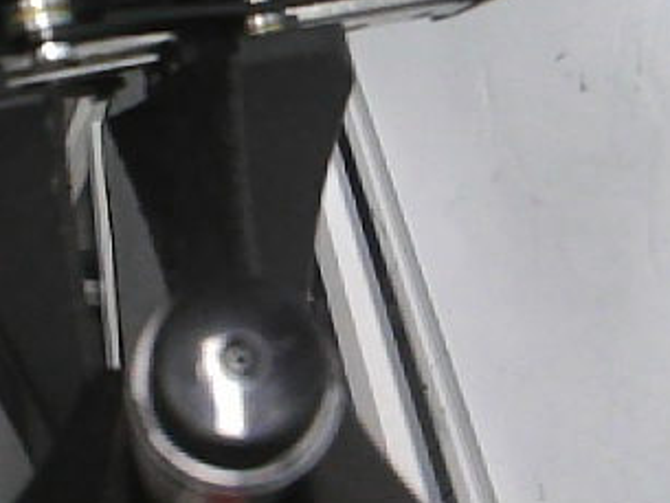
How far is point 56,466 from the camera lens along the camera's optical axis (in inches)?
3.57

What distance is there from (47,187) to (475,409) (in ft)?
1.070

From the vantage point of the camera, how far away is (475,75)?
45.1 centimetres

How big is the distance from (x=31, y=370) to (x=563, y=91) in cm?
30.0

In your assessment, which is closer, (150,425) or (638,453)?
(150,425)

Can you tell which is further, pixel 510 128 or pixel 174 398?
pixel 510 128

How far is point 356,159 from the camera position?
20.70 inches

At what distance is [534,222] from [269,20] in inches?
10.51

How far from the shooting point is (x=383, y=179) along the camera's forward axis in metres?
0.509

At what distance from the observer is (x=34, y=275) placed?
0.132 metres

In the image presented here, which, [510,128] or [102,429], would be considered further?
[510,128]

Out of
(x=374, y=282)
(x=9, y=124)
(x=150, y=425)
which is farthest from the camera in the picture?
(x=374, y=282)

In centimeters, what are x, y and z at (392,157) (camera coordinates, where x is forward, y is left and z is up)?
(51.0, -2.7, 4.5)

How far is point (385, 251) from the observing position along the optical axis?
0.494 m

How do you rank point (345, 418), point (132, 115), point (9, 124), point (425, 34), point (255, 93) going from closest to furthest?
point (345, 418)
point (9, 124)
point (255, 93)
point (132, 115)
point (425, 34)

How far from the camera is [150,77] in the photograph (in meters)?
0.172

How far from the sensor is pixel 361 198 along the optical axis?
0.546m

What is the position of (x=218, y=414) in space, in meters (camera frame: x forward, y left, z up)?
(0.081, 0.009, -0.012)

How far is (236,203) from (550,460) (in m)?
0.268

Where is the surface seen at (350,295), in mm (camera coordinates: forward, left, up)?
(518, -7, -21)

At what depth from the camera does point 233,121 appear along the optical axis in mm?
154

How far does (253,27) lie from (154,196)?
0.120 ft

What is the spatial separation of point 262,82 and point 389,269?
335 mm
